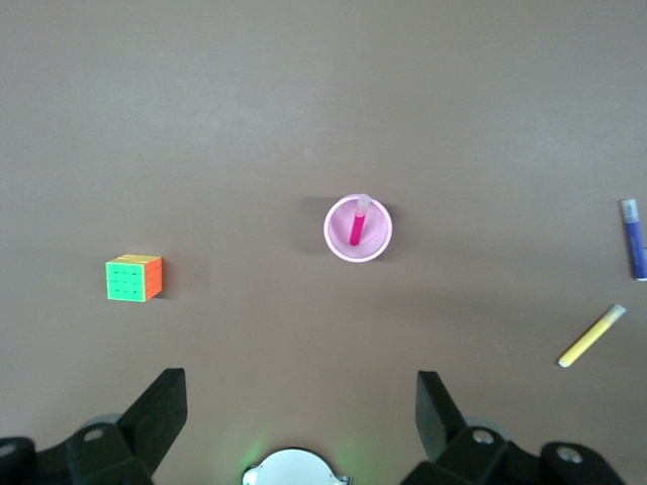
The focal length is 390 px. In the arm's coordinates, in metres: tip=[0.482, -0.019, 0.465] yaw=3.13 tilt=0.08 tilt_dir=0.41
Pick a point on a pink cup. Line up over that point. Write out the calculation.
Pink cup: pixel (378, 236)
Going straight down, the gripper lands at: (340, 250)
Offset right in the picture: about 0.058 m
Offset up in the picture: about 0.026 m
Picture right, in the arm's axes = (cos(yaw), sin(yaw)) = (cos(3.13), sin(3.13)) = (-1.000, 0.012)
Picture up, in the arm's axes = (-sin(yaw), cos(yaw)) = (-0.012, -1.000)
Move = offset right * picture right + offset up * picture up = 0.058 * (-1.000, 0.012) + 0.026 * (-0.012, -1.000) = (-0.058, -0.025) m
New position = tip + move = (0.482, -0.019) + (-0.058, -0.025) = (0.424, -0.044) m
Length of the move = sqrt((-0.058)^2 + (-0.025)^2) = 0.063 m
Lined up already (within 0.02 m)? 0.063 >= 0.02, so no
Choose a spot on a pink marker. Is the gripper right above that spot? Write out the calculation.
Pink marker: pixel (362, 201)
Going straight down, the gripper lands at: (340, 250)
Offset right in the picture: about 0.033 m
Offset up in the picture: about 0.078 m
Picture right, in the arm's axes = (cos(yaw), sin(yaw)) = (cos(3.13), sin(3.13)) = (-1.000, 0.012)
Picture up, in the arm's axes = (-sin(yaw), cos(yaw)) = (-0.012, -1.000)
Move = offset right * picture right + offset up * picture up = 0.033 * (-1.000, 0.012) + 0.078 * (-0.012, -1.000) = (-0.034, -0.078) m
New position = tip + move = (0.482, -0.019) + (-0.034, -0.078) = (0.448, -0.097) m
Length of the move = sqrt((-0.034)^2 + (-0.078)^2) = 0.085 m
Lined up (within 0.02 m)? 0.085 >= 0.02, so no
